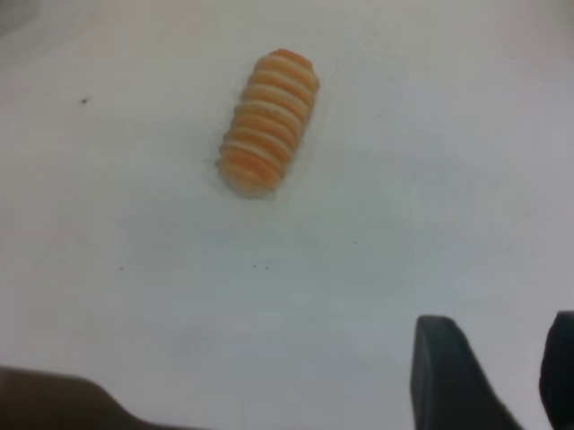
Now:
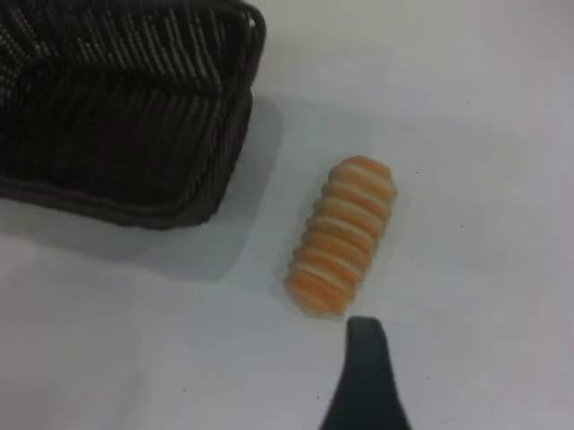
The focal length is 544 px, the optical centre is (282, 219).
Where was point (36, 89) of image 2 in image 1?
out of view
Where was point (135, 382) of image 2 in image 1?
[67, 267]
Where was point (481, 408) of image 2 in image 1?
[404, 268]
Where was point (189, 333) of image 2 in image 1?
[122, 220]
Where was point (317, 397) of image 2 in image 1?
[254, 269]
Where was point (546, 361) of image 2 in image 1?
[459, 226]
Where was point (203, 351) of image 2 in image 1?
[137, 235]
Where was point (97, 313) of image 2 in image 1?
[21, 205]
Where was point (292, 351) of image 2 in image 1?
[227, 230]
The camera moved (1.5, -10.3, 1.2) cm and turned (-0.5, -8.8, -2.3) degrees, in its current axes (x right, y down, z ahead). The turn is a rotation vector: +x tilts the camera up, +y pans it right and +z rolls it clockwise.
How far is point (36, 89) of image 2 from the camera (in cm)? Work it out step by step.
In image 1: out of view, so can't triangulate
Depth ~ 55.5 cm
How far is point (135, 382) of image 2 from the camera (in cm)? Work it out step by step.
In image 1: (67, 267)
Lens distortion: small
Without the rotation = (67, 267) rotated by (0.5, 8.8, 2.3) degrees = (157, 253)
Disparity in y = 253 - 382 = -129 px
Pixels from centre = 253 - 219 = 34 px
Depth = (focal length * move down - pixels from centre * move ahead) / disparity = (544 * (-10.3) - 34 * 1.2) / (-129) = (-5603.2 - 40.8) / (-129) = -5644 / (-129) = 43.8 cm
